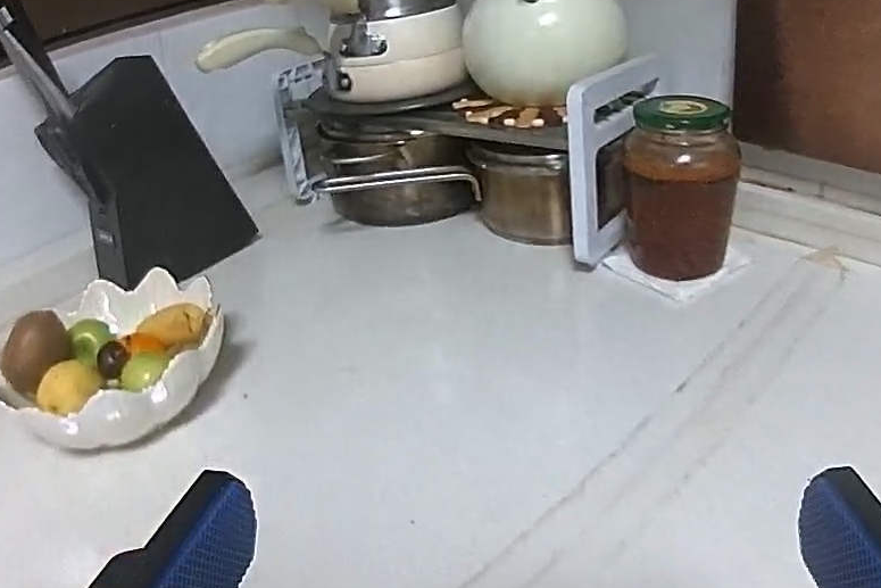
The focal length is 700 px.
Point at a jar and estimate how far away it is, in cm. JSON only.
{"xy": [682, 156], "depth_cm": 54.9}
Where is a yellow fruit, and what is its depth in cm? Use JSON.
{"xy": [176, 325], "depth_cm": 49.2}
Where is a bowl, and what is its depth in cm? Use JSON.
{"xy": [114, 417], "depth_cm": 40.2}
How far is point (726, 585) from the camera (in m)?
0.32
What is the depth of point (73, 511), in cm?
37.7
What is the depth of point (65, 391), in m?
0.41
